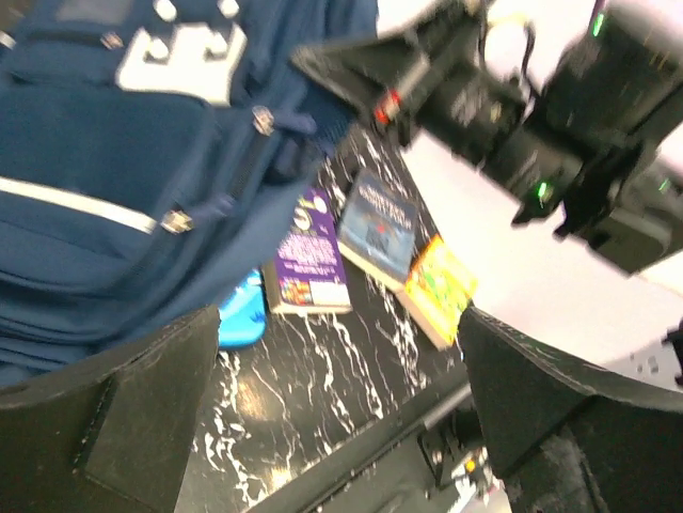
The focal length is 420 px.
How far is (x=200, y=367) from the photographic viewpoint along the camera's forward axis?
5.10 inches

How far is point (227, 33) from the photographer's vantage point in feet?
0.997

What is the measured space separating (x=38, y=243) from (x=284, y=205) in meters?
0.154

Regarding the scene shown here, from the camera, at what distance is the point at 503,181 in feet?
0.887

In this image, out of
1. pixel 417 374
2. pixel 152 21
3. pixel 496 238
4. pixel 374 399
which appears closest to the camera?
pixel 152 21

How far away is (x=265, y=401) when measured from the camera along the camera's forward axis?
0.481 metres

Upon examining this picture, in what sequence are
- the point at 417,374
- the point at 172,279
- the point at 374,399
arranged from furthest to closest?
the point at 417,374
the point at 374,399
the point at 172,279

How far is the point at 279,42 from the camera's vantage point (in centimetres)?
30.3

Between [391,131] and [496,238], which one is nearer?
[391,131]

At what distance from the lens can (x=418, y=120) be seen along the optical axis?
0.908ft

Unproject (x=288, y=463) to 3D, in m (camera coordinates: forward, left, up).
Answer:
(0.468, 0.062, -0.229)

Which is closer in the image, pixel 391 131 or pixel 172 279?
pixel 172 279

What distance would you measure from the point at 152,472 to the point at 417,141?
3.128 ft

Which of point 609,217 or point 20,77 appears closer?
point 609,217

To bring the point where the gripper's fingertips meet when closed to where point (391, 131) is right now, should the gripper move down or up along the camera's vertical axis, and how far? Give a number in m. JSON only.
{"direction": "up", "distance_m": 0.106}

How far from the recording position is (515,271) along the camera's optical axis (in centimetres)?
87.3

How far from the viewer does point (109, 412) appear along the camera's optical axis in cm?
7.9

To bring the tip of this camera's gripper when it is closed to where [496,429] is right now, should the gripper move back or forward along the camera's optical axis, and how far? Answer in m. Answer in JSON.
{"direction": "back", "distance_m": 0.036}

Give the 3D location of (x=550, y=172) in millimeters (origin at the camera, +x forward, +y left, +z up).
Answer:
(253, -127, 54)

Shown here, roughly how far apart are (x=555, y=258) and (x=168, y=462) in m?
0.855

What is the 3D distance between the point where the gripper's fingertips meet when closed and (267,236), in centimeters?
13.4

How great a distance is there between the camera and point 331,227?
64.9 centimetres

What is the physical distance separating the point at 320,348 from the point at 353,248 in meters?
0.179

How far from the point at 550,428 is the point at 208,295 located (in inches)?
8.41

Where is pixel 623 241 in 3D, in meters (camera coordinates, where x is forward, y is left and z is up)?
(0.272, -0.185, 0.013)

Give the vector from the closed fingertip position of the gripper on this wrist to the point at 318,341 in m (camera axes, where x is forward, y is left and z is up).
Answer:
(0.418, 0.031, -0.091)

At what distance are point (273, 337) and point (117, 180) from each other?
30.6 cm
